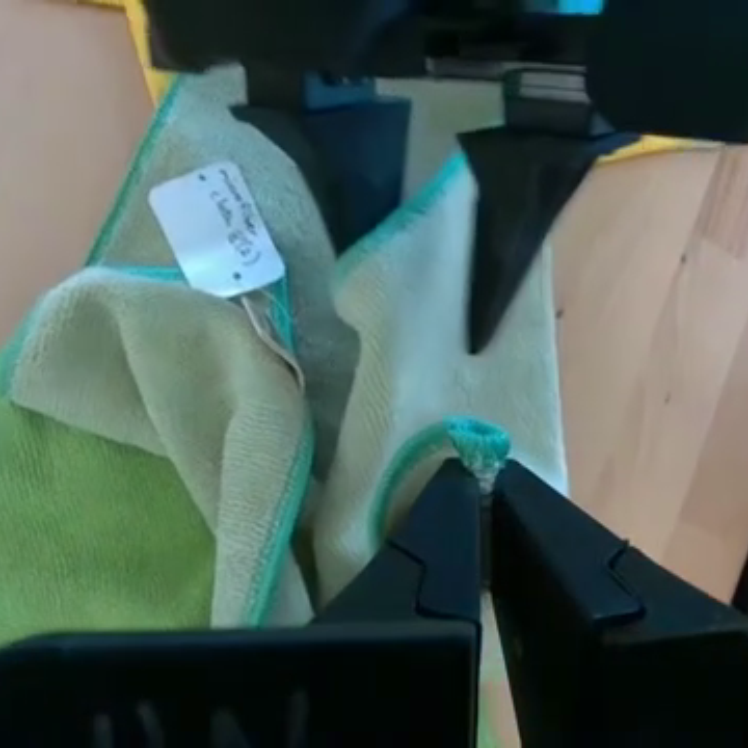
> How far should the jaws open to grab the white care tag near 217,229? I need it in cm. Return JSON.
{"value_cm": 3.6}
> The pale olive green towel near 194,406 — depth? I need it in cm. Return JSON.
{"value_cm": 23.6}
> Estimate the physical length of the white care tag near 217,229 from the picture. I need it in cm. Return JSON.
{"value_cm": 5.2}
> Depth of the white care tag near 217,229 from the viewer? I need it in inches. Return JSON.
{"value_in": 10.3}
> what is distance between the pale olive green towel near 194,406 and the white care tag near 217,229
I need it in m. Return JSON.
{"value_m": 0.073}
